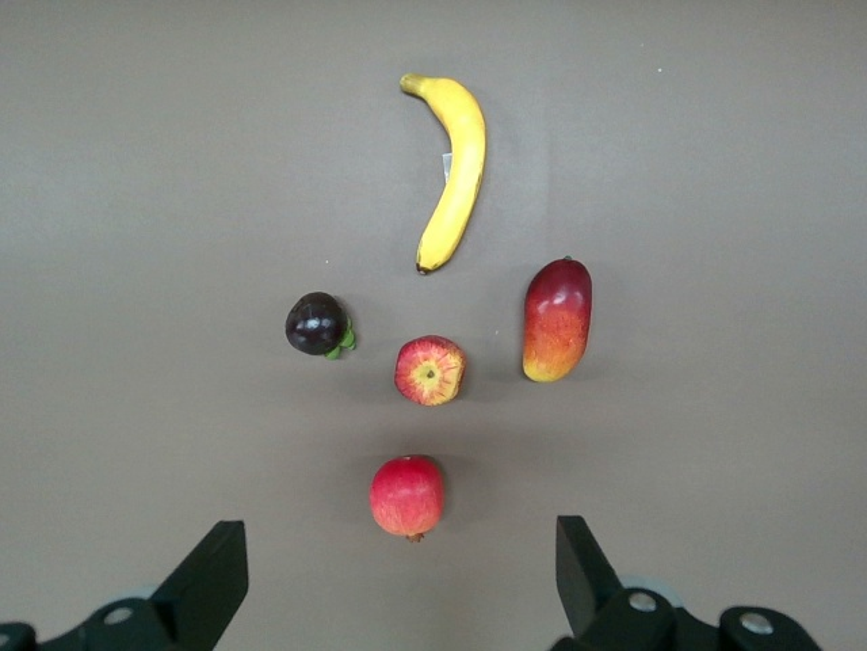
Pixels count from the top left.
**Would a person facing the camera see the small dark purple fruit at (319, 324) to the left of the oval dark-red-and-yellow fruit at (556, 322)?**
no

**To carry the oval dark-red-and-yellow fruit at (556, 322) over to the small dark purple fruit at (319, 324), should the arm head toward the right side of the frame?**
no

